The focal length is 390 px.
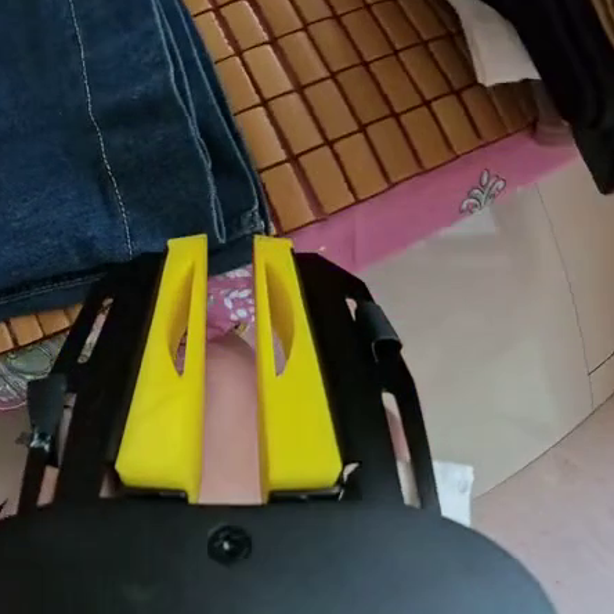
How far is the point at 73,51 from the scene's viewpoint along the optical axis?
16.9cm

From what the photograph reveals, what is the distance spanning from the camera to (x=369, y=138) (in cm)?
22.0

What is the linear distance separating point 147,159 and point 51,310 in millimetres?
116

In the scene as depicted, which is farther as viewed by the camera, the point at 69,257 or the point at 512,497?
the point at 512,497

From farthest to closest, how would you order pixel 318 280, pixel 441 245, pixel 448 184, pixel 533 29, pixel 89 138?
pixel 441 245, pixel 448 184, pixel 89 138, pixel 533 29, pixel 318 280

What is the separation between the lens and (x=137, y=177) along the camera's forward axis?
19.4cm

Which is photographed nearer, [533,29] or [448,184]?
[533,29]

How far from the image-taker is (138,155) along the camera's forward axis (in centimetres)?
19.1

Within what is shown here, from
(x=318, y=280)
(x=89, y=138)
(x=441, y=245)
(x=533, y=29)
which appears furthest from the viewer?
(x=441, y=245)

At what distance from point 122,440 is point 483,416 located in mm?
942

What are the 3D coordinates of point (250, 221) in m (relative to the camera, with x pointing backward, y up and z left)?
(-0.209, 0.047, 0.030)

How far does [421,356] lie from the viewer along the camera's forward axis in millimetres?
814

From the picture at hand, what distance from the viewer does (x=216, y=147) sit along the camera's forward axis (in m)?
0.199

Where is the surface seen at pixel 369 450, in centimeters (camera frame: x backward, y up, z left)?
(-6.9, -2.6, -1.2)

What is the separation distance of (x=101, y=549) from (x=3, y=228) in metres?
0.231

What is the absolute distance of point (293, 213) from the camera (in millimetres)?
220

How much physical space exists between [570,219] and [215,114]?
977 mm

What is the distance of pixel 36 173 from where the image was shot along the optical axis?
0.186 metres

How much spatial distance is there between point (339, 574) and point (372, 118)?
0.755 feet

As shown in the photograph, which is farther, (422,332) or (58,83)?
(422,332)

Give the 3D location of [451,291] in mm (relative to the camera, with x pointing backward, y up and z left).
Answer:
(-811, 27, -309)

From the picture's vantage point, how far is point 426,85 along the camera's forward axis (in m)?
0.220

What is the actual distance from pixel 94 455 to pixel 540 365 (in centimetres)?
102.3
